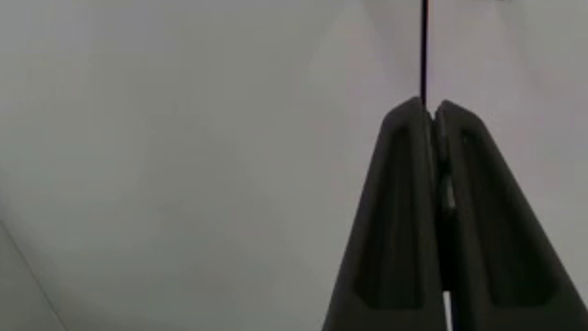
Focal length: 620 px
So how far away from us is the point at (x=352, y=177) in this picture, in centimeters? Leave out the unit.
45.9
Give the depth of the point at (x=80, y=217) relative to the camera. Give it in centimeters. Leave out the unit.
57.5
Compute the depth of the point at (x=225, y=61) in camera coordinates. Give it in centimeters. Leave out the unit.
41.9
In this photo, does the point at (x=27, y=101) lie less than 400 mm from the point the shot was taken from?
no
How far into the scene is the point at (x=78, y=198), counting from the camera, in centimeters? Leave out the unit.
55.9
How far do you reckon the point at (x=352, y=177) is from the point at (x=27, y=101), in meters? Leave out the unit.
0.251
